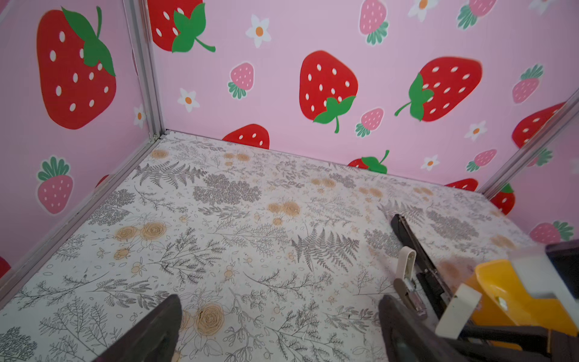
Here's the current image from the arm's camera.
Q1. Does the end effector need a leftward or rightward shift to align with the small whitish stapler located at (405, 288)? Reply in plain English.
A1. Horizontally, the small whitish stapler located at (405, 288) is offset from the gripper to the right.

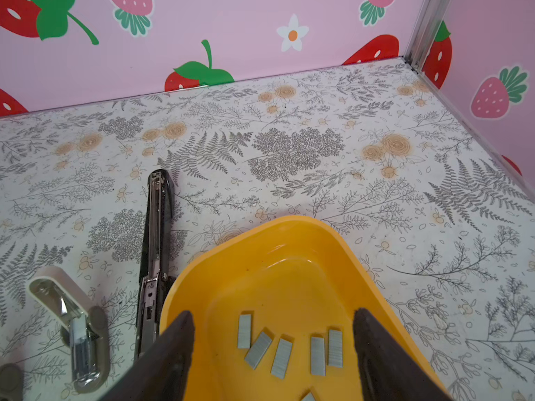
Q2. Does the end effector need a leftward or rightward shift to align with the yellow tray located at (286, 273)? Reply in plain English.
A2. Horizontally, the yellow tray located at (286, 273) is offset from the gripper to the right.

